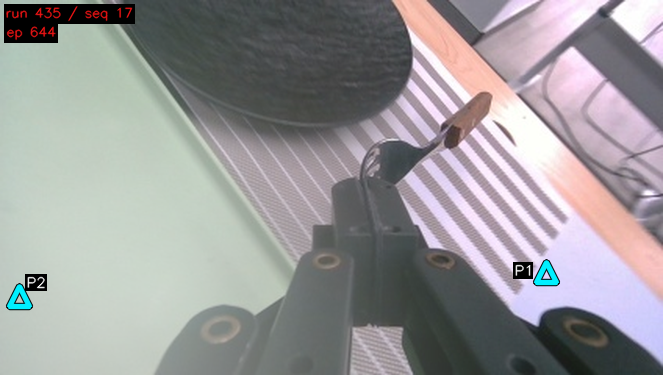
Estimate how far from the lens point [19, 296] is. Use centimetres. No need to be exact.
approx. 14 cm
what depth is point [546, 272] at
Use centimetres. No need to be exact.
approx. 25 cm
